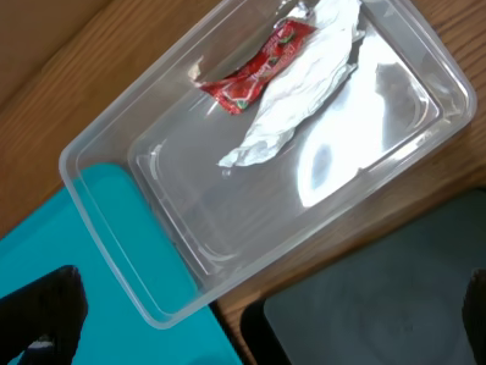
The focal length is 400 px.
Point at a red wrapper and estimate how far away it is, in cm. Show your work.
Pixel: (236, 90)
Opposite edges: (217, 101), (314, 28)
Span in the image = sqrt((314 - 217)^2 + (101 - 28)^2) = 121 px
Actual span ≈ 12.1 cm
Depth = focal length * actual span / span in the image = 400 * 12.1 / 121 = 40.0 cm
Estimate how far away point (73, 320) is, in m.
0.090
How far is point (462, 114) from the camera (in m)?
0.354
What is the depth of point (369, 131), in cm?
38.0
